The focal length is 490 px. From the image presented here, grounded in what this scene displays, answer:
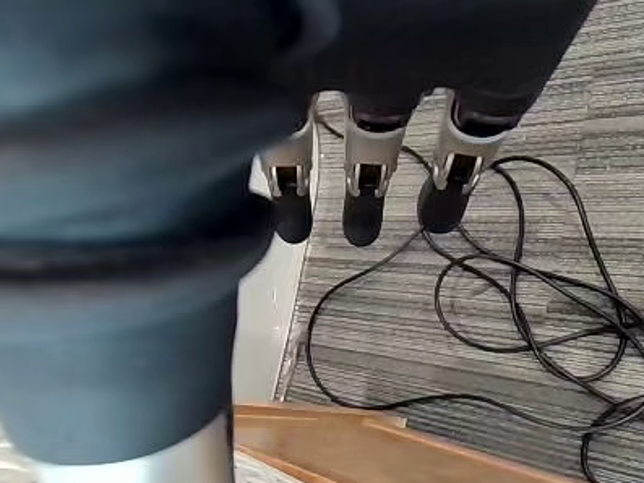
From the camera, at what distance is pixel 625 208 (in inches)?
19.39

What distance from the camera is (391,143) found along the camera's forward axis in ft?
0.528

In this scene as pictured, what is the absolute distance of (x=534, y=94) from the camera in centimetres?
9.5

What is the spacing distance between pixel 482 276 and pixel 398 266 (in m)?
0.114

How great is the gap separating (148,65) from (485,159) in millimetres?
128

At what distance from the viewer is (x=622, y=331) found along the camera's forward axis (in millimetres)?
459

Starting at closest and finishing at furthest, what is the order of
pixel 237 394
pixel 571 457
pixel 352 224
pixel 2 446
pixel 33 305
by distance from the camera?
pixel 33 305, pixel 2 446, pixel 352 224, pixel 571 457, pixel 237 394

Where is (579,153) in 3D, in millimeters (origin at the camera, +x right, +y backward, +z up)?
(284, -537, 97)

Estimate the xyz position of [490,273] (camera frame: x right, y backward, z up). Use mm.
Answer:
(196, -556, -36)

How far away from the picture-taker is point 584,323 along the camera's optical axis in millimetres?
481

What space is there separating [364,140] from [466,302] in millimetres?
446

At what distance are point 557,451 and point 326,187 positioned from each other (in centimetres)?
46.7

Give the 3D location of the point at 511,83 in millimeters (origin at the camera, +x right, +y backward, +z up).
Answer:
(29, -77, 24)

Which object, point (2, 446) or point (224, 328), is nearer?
point (224, 328)

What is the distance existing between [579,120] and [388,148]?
0.480 metres

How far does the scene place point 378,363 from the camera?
0.609 metres

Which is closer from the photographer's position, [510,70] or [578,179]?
[510,70]

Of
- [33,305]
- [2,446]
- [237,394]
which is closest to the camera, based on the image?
[33,305]

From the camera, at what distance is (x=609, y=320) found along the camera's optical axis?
0.467 metres

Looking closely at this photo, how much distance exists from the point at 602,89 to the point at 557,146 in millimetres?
74

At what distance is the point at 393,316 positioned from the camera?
24.26 inches

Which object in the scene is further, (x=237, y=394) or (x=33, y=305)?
(x=237, y=394)

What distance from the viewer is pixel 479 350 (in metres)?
0.537
